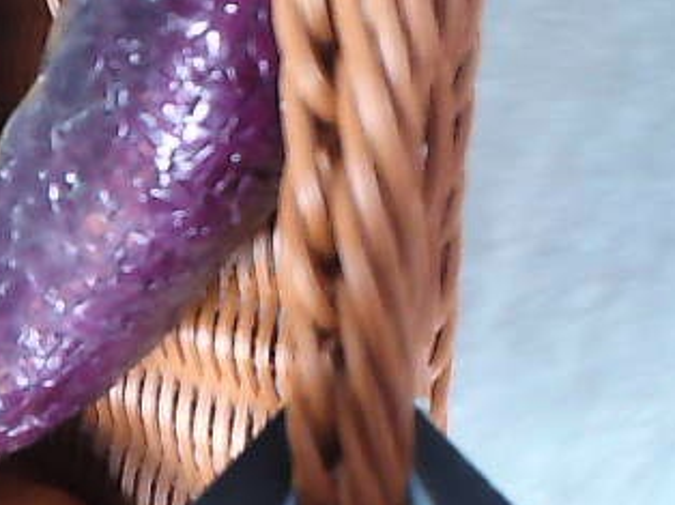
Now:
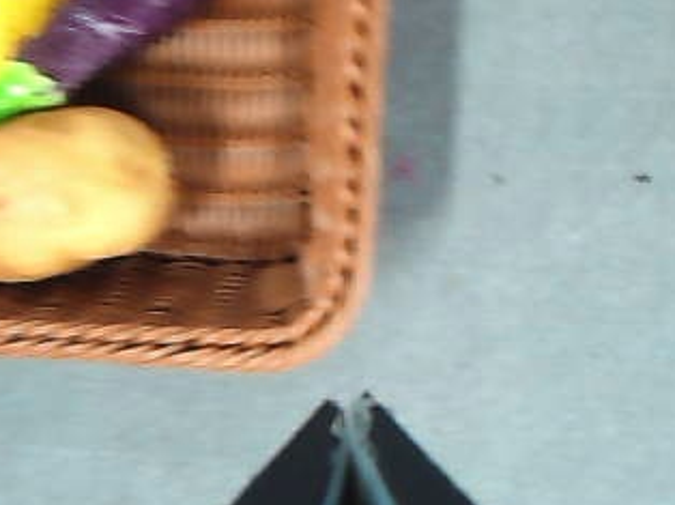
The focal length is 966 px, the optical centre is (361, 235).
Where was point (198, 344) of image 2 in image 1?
out of view
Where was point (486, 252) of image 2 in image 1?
out of view
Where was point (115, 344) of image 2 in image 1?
out of view
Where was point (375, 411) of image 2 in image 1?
on the gripper
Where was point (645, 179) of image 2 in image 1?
out of view
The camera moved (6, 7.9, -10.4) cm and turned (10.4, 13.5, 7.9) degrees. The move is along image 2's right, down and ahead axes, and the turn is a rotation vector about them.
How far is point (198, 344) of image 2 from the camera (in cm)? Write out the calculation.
Match in image 1: out of view, so can't triangulate
Estimated depth ≈ 31.9 cm
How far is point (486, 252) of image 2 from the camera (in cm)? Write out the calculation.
Match in image 1: out of view, so can't triangulate
Estimated depth ≈ 37.3 cm
